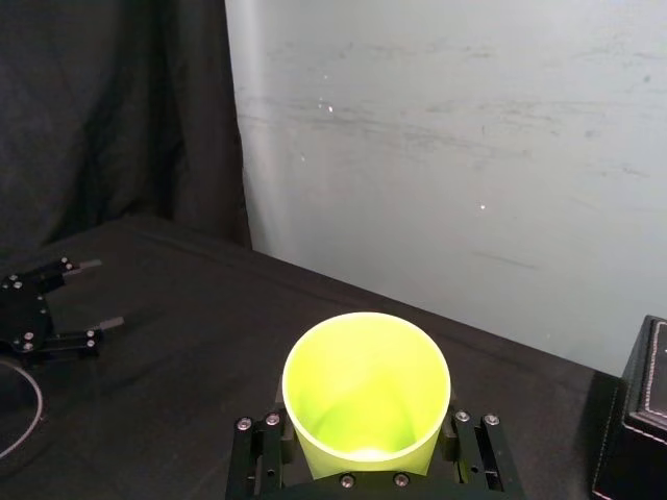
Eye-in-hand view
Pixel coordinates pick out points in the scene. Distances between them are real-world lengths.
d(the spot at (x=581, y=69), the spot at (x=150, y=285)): 661 mm.
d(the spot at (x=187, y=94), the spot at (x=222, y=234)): 281 mm.
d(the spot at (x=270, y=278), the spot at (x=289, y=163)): 400 mm.
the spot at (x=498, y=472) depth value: 136 mm.
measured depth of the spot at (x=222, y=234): 867 mm.
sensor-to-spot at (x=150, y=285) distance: 598 mm.
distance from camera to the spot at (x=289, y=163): 918 mm.
